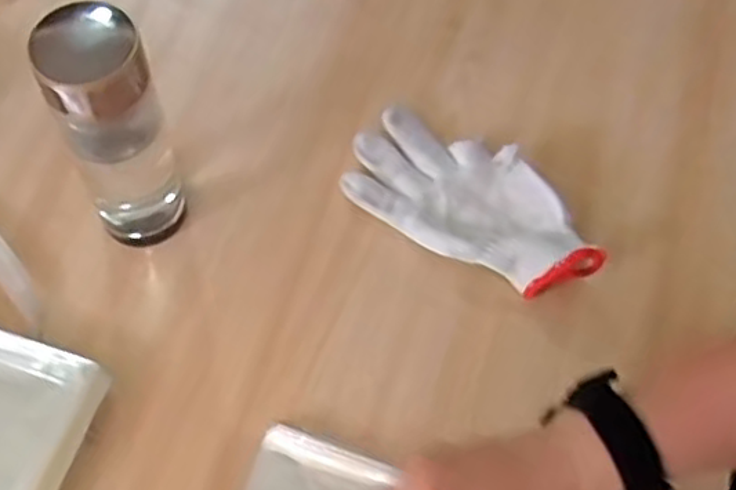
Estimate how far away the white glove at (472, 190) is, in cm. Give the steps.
Edge pixels: (353, 140), (604, 262)
Physical size ~ 20.4 cm
Apparent size = sqrt((604 - 353)**2 + (262 - 140)**2) = 279 px
Focal length ~ 820 px
Depth = focal length * physical size / apparent size = 820 * 20.4 / 279 = 60.0 cm
